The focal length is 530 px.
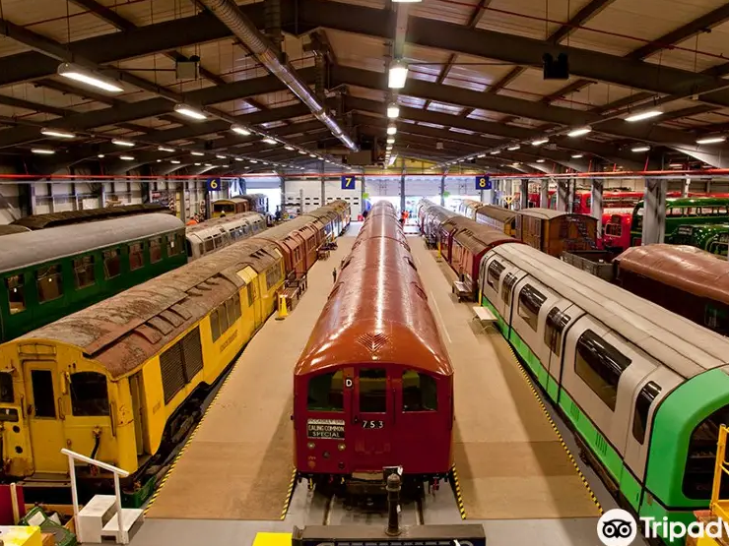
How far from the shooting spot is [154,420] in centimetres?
754

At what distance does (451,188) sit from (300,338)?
158ft

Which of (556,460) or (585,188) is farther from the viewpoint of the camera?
(585,188)

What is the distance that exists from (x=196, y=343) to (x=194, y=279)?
163 centimetres

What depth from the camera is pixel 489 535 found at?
6570 mm

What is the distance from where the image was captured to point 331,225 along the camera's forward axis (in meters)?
35.5

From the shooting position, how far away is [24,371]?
22.4 feet

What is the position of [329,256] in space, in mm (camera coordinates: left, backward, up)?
(1963, -30072, 940)

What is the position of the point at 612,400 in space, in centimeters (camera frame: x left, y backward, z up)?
(-331, -702, -171)

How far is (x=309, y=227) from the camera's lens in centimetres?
2583

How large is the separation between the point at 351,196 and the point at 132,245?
41.6m

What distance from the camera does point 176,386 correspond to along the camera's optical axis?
859cm

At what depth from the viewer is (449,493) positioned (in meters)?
7.47

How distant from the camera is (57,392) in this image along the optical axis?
680cm

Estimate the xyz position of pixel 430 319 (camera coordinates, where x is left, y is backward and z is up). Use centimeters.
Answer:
(-110, -873, -76)

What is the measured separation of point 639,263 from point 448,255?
12.3 metres

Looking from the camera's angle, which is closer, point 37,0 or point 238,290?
point 37,0

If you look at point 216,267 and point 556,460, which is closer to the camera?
point 556,460

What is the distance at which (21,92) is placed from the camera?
52.3ft

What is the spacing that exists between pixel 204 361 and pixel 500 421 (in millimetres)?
5565

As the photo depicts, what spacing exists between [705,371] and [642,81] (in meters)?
8.38

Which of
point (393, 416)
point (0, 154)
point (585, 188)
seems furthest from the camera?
point (585, 188)

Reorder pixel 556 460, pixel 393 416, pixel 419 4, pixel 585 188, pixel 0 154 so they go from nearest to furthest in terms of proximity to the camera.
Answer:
pixel 393 416
pixel 556 460
pixel 419 4
pixel 0 154
pixel 585 188
